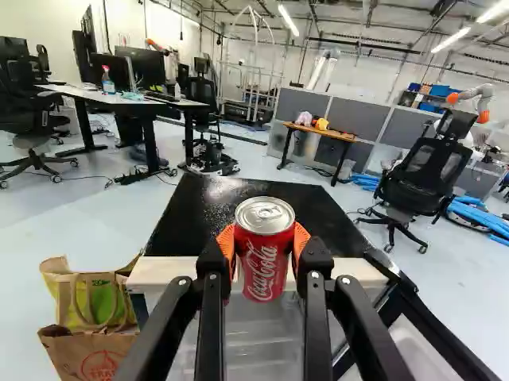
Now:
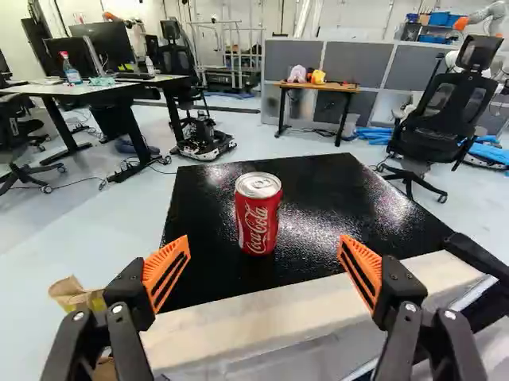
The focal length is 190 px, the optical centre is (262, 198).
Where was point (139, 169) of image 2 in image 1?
[146, 176]
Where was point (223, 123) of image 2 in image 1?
[231, 148]
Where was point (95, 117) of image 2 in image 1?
[118, 124]
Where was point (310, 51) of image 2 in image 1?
[317, 102]
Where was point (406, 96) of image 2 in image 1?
[398, 152]
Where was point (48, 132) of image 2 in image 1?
[70, 129]
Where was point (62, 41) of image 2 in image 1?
[105, 57]
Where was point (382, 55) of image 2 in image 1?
[379, 115]
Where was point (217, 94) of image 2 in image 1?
[232, 123]
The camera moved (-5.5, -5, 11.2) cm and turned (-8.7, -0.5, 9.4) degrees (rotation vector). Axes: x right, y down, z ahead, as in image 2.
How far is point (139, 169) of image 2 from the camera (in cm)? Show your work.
Match in image 1: (146, 176)
Lens distortion: small
Corrected for the turn = (146, 176) rotated by (8.7, 0.5, -9.4) degrees = (141, 166)
Shift in y = 166 - 169 = -3 px, too small to triangulate
Depth ≈ 192.5 cm
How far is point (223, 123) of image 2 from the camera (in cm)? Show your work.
Match in image 1: (231, 148)
Lens distortion: small
Corrected for the turn = (231, 148) rotated by (8.7, 0.5, -9.4) degrees = (221, 122)
Shift in x = 221 - 223 = -2 px, too small to triangulate
Depth ≈ 326.7 cm
